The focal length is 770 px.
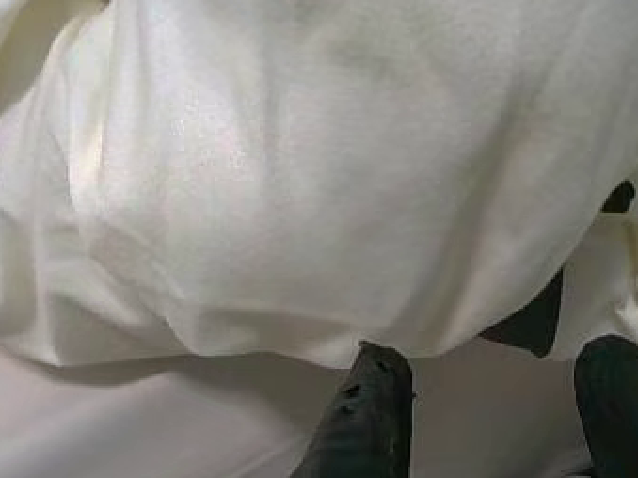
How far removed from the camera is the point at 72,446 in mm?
209

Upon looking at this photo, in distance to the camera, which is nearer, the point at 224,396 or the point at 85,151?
the point at 85,151

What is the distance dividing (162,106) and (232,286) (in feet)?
0.097

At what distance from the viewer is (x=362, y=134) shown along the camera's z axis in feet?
0.347

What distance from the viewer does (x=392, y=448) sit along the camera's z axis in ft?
0.266

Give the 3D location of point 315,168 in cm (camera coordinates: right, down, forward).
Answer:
(0.0, -1.0, 11.0)

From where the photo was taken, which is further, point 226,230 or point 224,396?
point 224,396

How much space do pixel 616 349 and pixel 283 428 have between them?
0.505ft

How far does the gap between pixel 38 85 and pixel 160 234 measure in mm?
53

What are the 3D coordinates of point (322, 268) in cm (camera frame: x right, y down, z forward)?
(0.1, 0.5, 11.9)

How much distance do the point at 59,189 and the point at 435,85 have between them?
97mm

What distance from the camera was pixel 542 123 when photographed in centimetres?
10.3

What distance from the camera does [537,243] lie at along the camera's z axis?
0.392 feet

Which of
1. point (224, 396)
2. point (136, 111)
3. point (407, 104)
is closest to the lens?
point (407, 104)

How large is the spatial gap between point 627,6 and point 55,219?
0.127m

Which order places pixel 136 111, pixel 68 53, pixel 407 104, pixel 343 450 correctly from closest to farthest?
pixel 343 450
pixel 407 104
pixel 136 111
pixel 68 53

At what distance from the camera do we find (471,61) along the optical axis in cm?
9.6

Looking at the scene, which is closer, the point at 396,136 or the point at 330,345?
the point at 396,136

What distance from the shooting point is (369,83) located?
10.2cm

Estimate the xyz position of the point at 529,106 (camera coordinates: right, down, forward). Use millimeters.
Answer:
(28, -18, 100)

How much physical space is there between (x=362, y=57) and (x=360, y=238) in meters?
0.027

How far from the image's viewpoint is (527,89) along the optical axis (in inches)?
3.86

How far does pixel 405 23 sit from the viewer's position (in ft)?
0.317
